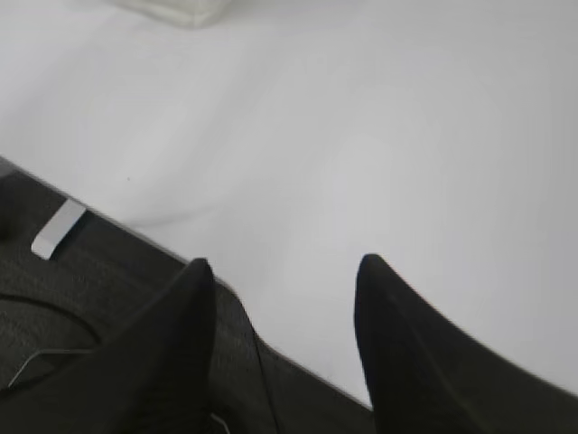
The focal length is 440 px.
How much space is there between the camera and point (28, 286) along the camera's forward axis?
3.726ft

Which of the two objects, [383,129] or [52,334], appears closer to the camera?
[383,129]

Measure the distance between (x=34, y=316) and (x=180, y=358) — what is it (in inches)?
47.66

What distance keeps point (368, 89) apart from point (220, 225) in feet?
0.613

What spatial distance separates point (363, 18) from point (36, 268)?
107.4 cm

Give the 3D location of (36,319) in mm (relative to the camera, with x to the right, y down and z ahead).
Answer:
(-625, 292, 1098)

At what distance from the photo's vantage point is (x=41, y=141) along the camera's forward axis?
41.5 centimetres

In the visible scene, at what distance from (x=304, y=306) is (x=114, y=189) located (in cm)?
19.4

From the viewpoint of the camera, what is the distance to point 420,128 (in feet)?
1.296

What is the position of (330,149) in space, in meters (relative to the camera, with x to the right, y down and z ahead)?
(0.035, -0.045, 0.390)

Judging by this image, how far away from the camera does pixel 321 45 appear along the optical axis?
1.444 feet

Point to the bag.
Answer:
[176, 10]

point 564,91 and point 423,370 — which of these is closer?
point 423,370

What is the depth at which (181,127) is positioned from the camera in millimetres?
409

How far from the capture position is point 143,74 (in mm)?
440

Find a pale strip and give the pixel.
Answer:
(57, 229)

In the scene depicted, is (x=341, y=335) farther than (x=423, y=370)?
Yes

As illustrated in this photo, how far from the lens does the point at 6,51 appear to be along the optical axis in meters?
0.465

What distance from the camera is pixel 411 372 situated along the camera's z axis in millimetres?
76
